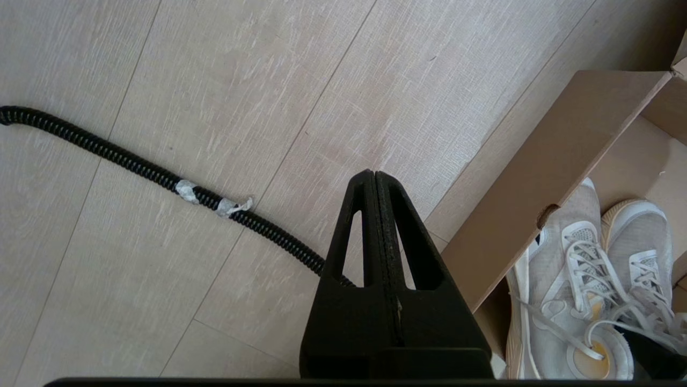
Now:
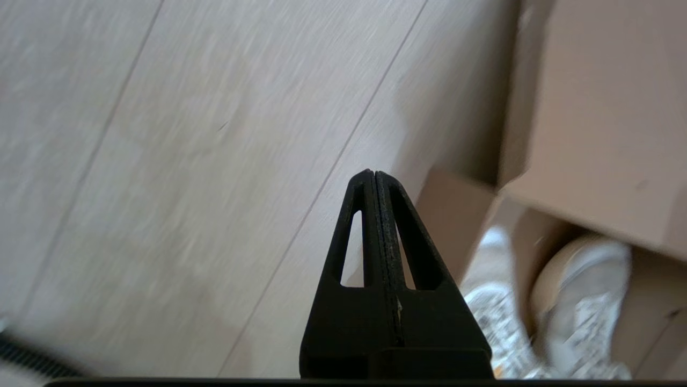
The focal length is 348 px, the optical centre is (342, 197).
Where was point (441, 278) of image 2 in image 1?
on the gripper
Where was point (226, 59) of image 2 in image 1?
[447, 0]
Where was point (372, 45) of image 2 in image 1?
out of view
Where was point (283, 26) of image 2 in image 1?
out of view
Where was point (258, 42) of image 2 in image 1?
out of view
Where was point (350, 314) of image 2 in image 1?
on the gripper
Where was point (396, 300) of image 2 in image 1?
on the gripper
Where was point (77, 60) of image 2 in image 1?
out of view
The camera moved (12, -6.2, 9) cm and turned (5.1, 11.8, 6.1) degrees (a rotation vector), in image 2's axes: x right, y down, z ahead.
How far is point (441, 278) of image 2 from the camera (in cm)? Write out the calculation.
Match in image 1: it moves with the camera, so can't triangulate
Depth by eye ≈ 8.9 cm
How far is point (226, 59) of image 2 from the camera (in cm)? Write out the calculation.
Match in image 1: (447, 0)
Lens distortion: small
With the camera's turn undone = (447, 0) rotated by (-5.1, -11.8, -6.1) degrees = (352, 39)
Disparity in x = 352 − 226 = 126 px
Pixels from centre = 352 − 342 = 10 px
Depth = (focal length × move right − pixels from centre × move ahead) ÷ disparity = (348 × 12 − 10 × 9) ÷ 126 = (4176 − 90) ÷ 126 = 4086 ÷ 126 = 32.4 cm
